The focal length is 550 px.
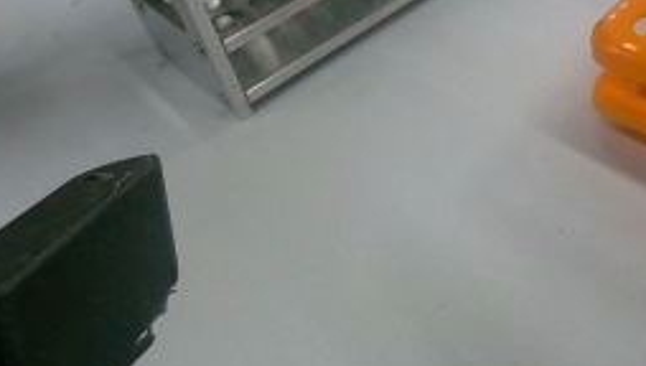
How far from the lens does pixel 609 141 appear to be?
21.5 centimetres

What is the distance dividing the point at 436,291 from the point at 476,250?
0.073 ft

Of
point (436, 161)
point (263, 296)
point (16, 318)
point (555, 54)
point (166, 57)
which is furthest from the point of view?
point (166, 57)

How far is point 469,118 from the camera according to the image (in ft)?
0.803

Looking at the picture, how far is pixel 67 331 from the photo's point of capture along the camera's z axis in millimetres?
70

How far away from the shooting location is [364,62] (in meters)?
0.292

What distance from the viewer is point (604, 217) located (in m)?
0.192

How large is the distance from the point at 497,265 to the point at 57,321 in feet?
0.506

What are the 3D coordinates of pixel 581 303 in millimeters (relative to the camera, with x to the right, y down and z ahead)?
(85, 40, 173)

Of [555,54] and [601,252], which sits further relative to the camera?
[555,54]

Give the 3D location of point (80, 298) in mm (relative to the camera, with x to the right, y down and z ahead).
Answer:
(-29, 14, 72)

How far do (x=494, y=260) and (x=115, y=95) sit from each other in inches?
9.25

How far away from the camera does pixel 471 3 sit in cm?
30.5

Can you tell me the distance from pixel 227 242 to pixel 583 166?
14.7 centimetres

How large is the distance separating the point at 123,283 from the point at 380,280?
13.2 centimetres

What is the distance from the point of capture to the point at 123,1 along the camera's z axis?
16.10 inches

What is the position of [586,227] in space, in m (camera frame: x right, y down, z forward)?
(0.097, 0.016, 0.192)

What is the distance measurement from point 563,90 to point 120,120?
227 millimetres

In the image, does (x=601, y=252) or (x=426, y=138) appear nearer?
(x=601, y=252)

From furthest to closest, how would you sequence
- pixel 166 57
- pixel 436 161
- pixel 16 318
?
pixel 166 57 → pixel 436 161 → pixel 16 318

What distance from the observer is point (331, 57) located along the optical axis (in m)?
0.302

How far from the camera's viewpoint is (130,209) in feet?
0.270

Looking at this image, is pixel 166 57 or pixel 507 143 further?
pixel 166 57
